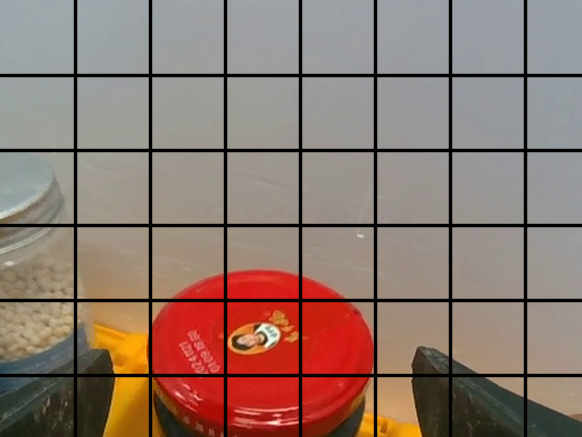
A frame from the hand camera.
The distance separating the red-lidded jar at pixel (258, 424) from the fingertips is 2.2 cm.
